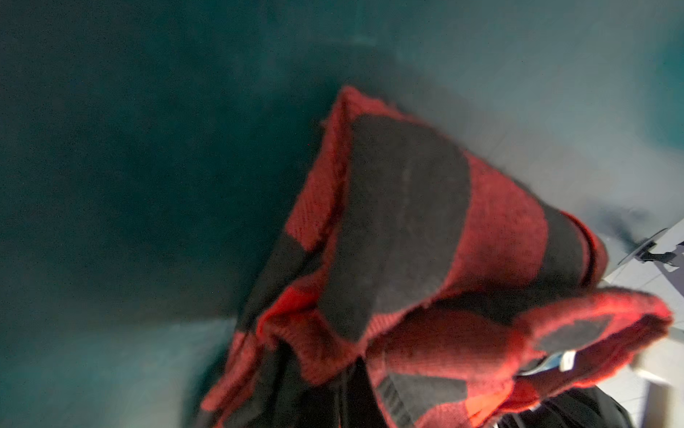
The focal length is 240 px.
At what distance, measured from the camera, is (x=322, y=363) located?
7.5cm

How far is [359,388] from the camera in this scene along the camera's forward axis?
6.9 cm

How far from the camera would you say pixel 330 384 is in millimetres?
71

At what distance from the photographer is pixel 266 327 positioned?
0.082 metres

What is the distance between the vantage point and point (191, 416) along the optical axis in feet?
0.384

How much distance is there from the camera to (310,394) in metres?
0.069

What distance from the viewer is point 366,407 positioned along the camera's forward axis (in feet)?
0.209

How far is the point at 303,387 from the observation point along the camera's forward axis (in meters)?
0.076

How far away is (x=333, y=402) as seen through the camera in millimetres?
65
